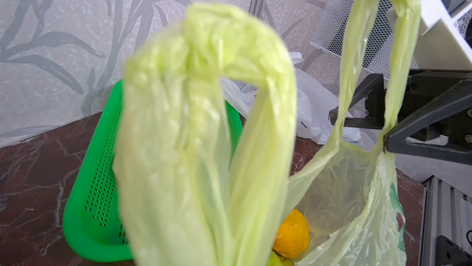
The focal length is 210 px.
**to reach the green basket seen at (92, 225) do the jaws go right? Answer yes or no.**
No

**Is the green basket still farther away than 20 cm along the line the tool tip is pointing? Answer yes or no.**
No

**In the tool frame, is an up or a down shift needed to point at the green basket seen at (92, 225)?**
Down

